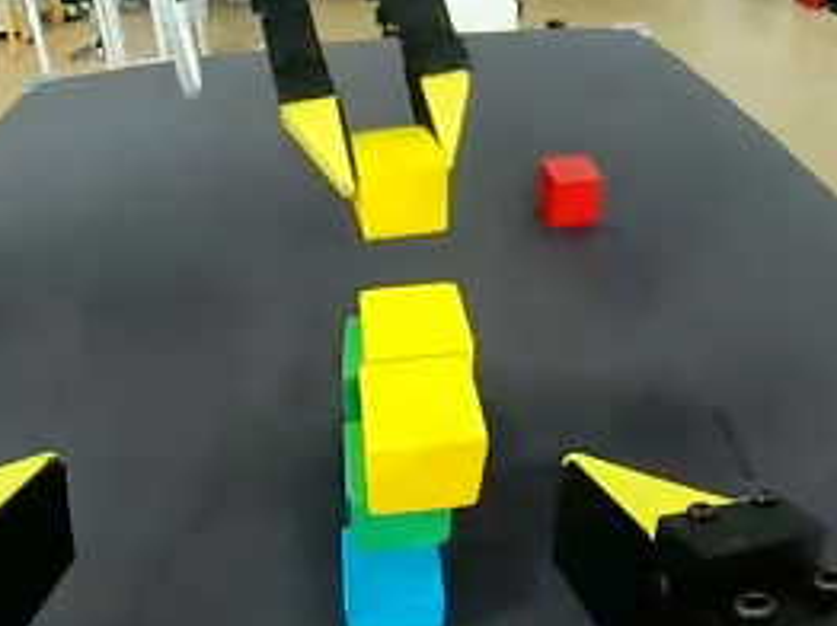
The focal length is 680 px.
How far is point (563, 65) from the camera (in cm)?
59.0
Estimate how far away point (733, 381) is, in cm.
26.4
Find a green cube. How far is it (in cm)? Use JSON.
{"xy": [384, 531], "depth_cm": 18.6}
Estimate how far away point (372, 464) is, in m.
0.16
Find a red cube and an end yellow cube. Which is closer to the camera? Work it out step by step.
Red cube: at (567, 186), depth: about 36.8 cm
End yellow cube: at (404, 317), depth: about 19.4 cm
Compare the depths: 19.4 < 36.8
Closer to the camera: end yellow cube
